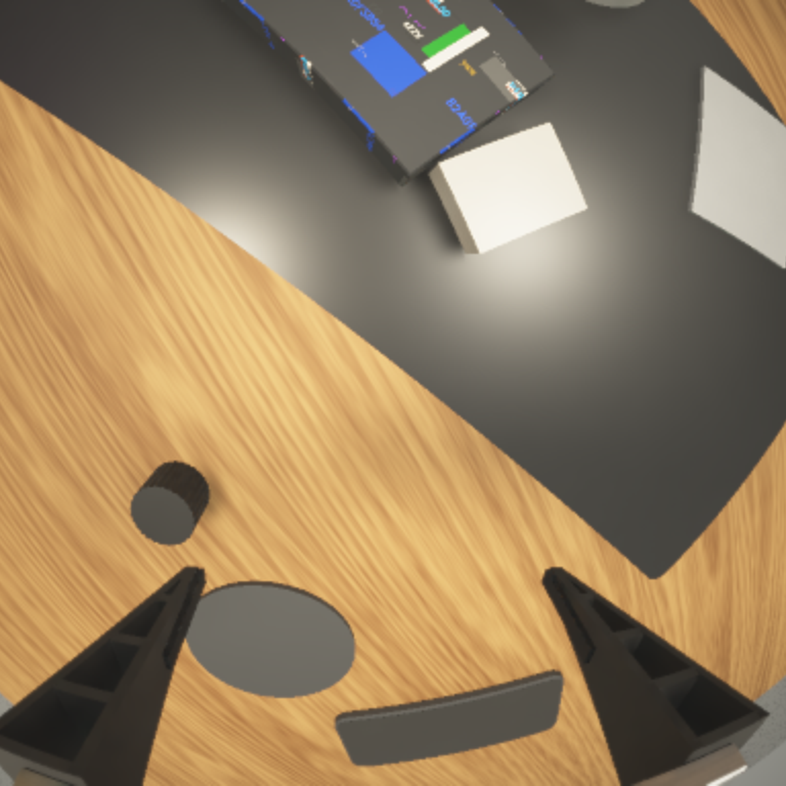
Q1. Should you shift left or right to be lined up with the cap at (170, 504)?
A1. left

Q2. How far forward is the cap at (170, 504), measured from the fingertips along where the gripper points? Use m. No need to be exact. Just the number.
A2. 0.08

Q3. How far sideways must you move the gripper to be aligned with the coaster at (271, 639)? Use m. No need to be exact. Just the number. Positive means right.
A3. -0.05

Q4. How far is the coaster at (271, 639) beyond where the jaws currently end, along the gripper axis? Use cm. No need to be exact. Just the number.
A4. 10

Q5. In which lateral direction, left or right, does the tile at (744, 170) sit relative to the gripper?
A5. right

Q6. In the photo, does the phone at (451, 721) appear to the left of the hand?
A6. no

